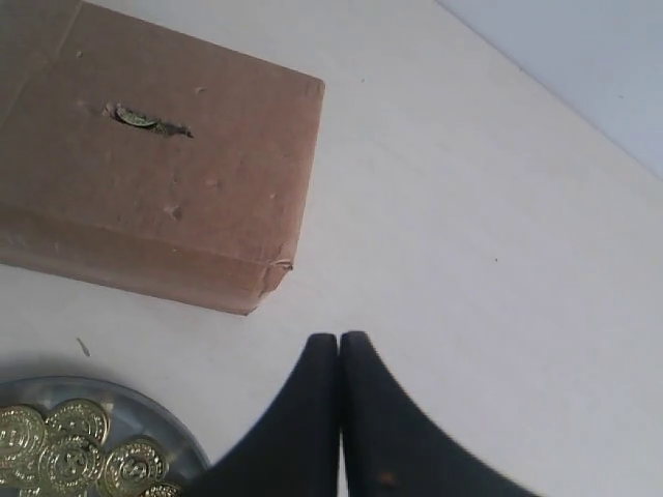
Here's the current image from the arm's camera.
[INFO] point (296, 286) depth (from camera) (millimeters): 384
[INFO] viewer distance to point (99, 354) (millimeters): 327
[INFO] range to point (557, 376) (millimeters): 420
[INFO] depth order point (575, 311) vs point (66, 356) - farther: point (575, 311)
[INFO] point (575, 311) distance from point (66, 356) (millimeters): 402
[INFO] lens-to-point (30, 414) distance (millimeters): 298
